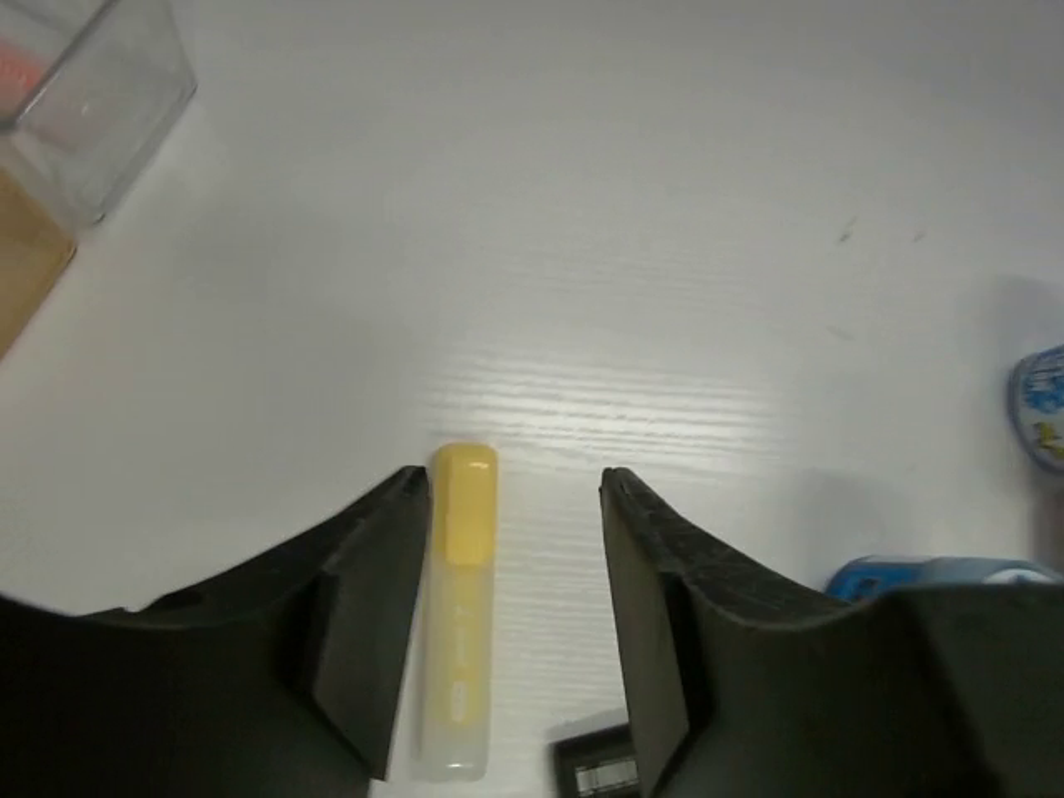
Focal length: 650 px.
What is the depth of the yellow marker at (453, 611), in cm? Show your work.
Physical span ≈ 2.3 cm
Edge pixels: (426, 610), (491, 613)
Span in the image = √((491 - 426)² + (613 - 610)²) = 65 px
Depth = focal length × physical span / span in the image = 650 × 2.3 / 65 = 23.0 cm
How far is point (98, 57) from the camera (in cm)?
20.5
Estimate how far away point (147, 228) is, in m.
0.246
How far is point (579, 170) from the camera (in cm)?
29.3
